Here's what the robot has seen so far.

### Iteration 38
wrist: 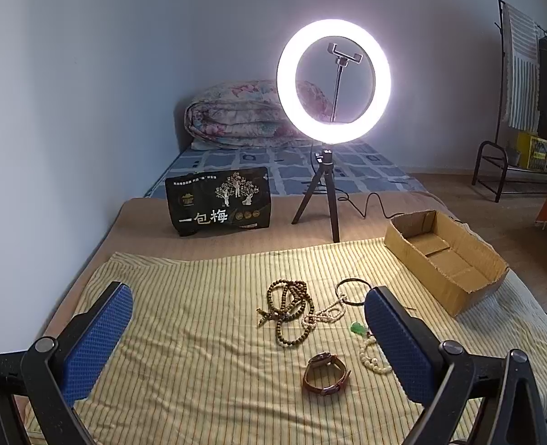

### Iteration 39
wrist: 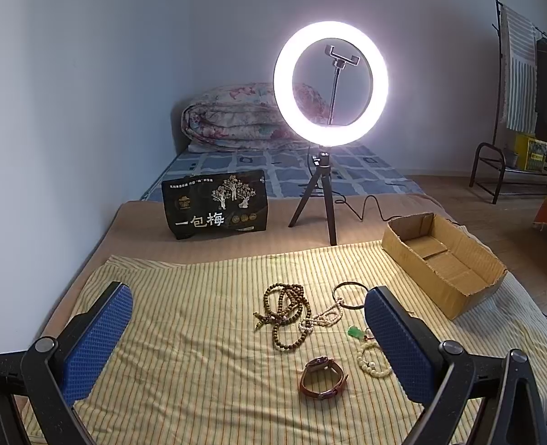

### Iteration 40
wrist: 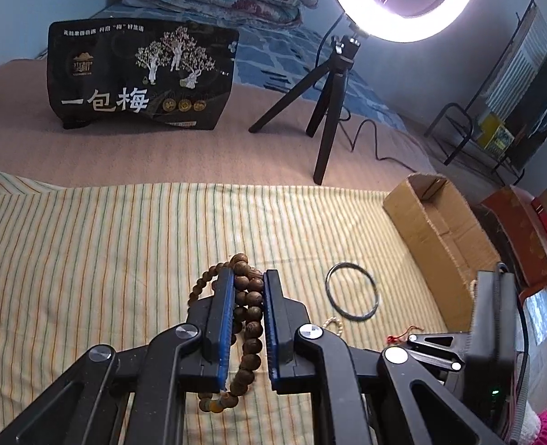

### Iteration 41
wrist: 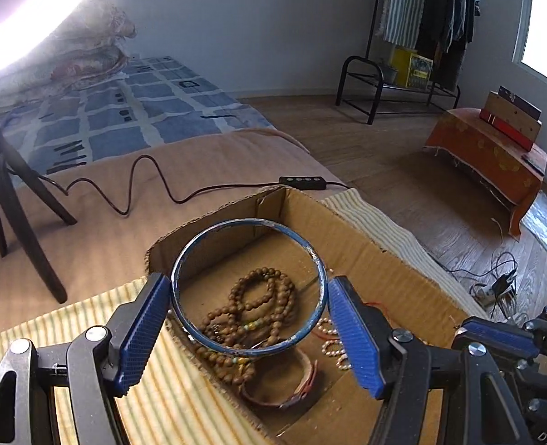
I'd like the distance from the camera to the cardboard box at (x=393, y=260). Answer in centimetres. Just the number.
23.9
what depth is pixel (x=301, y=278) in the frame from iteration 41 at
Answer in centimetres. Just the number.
27.7
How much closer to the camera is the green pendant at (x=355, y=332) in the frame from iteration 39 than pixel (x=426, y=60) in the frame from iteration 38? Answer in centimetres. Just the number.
117.6
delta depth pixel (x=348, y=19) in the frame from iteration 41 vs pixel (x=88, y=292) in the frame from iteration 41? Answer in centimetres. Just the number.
137.6
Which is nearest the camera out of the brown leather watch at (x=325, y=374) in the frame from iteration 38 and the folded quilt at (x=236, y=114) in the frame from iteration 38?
brown leather watch
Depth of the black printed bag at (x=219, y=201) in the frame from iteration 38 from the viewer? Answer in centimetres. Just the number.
62.3
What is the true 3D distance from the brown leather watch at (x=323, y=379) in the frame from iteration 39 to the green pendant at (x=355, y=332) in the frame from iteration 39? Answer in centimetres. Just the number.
9.9
